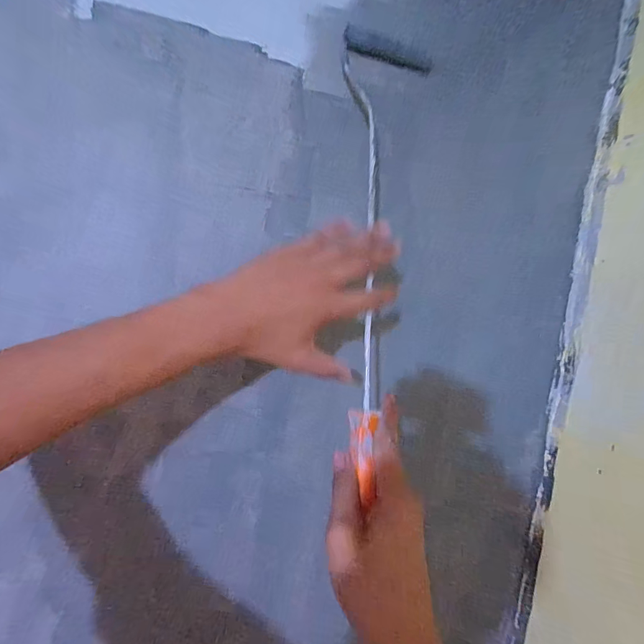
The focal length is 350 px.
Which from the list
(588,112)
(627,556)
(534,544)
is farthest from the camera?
(534,544)

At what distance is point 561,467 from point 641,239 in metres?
0.364

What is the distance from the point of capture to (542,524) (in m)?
0.572

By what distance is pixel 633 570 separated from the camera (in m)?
0.444

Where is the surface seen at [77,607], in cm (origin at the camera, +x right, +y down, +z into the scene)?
(-30.2, 35.2, 42.9)

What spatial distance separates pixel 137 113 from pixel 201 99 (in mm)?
68

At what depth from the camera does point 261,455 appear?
45.4cm

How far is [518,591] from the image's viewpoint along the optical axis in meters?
0.590

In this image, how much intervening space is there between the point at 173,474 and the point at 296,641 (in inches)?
13.58

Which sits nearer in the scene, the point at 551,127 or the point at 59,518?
the point at 59,518

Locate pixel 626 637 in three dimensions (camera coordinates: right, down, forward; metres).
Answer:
(0.399, 0.413, 0.456)

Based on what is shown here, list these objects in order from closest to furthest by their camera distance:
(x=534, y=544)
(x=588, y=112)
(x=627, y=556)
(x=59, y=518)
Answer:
(x=59, y=518)
(x=627, y=556)
(x=588, y=112)
(x=534, y=544)

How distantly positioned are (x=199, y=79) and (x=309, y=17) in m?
0.144

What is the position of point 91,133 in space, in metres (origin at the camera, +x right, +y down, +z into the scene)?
(-0.237, -0.194, 0.357)

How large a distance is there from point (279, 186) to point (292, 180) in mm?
17

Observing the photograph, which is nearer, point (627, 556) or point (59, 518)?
point (59, 518)

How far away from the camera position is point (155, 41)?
0.363 metres

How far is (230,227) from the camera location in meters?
0.401

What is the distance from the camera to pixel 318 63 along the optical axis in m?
0.407

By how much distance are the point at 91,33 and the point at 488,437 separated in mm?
733

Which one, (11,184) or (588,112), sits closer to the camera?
(11,184)

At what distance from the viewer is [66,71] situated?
34.7 cm

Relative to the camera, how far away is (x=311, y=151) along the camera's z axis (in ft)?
1.362
